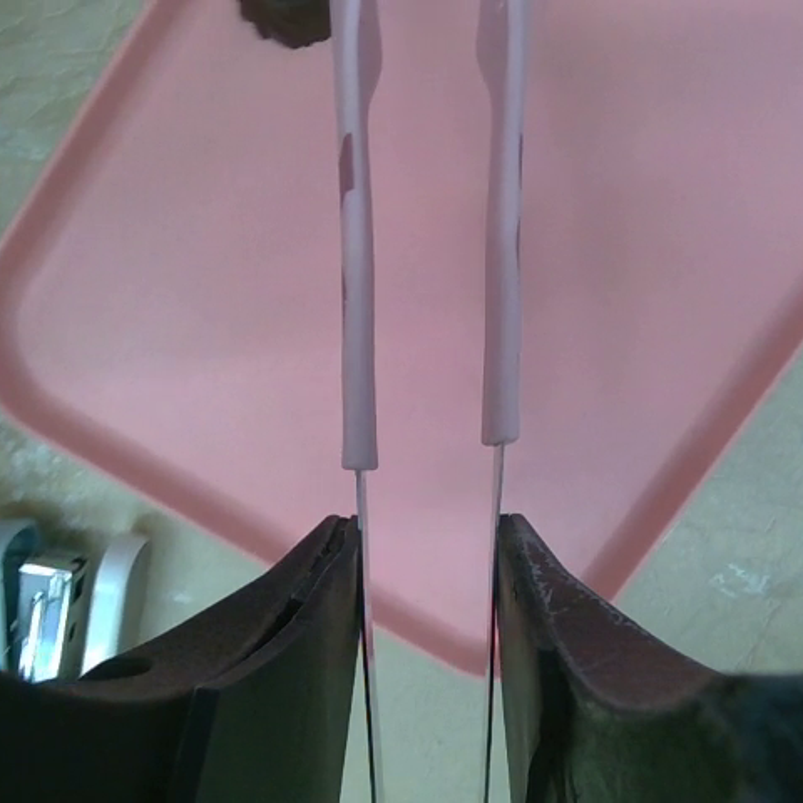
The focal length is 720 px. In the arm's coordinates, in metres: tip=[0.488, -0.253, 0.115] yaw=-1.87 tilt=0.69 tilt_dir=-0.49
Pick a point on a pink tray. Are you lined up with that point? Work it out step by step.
Pink tray: pixel (745, 121)
Going straight down, the gripper lands at: (399, 440)
Offset right in the picture: about 0.112 m
Offset up in the picture: about 0.106 m
Picture right, in the arm's axes = (cos(yaw), sin(yaw)) = (cos(-1.87), sin(-1.87)) = (-0.295, -0.956)
Picture up, in the arm's axes = (-sin(yaw), cos(yaw)) = (0.956, -0.295)
Move = offset right * picture right + offset up * picture up = 0.112 * (-0.295, -0.956) + 0.106 * (0.956, -0.295) = (0.068, -0.138) m
New position = tip + move = (0.488, -0.253) + (0.068, -0.138) = (0.556, -0.391) m
Length of the move = sqrt(0.068^2 + (-0.138)^2) = 0.154 m
Lined up (within 0.02 m)? 0.154 >= 0.02, so no
